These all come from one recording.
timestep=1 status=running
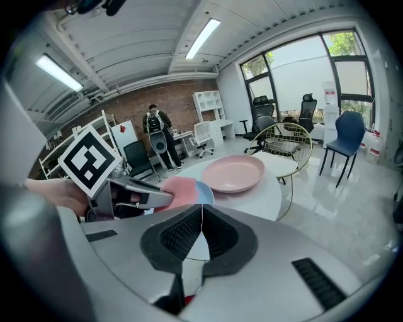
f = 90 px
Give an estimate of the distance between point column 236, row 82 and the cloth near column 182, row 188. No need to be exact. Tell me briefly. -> Looks like 3.7 m.
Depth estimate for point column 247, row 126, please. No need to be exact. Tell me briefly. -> Maybe 3.0 m.
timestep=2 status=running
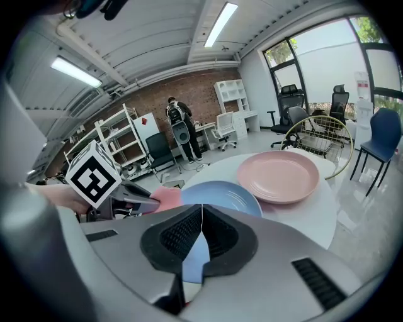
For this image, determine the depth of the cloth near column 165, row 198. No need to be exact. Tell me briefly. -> 0.2 m.
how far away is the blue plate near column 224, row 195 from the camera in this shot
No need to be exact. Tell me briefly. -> 0.3 m.
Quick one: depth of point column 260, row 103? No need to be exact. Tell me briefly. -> 2.6 m or so.
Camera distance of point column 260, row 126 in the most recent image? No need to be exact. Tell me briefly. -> That's 3.0 m.
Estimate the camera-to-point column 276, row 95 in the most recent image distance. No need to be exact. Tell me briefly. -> Around 2.2 m.
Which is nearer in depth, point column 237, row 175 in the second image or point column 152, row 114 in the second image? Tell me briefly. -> I'd say point column 237, row 175 in the second image.
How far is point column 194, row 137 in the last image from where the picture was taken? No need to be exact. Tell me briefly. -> About 2.1 m from the camera.
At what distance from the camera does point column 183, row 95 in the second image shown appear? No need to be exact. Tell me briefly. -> Roughly 2.6 m.
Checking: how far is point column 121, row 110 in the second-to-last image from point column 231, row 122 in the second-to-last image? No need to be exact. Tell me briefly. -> ~3.5 m
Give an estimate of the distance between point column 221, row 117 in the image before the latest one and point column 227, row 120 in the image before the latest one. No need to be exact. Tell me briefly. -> Approximately 0.3 m.
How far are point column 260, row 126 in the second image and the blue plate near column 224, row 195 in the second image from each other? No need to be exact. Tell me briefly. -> Estimated: 3.6 m.
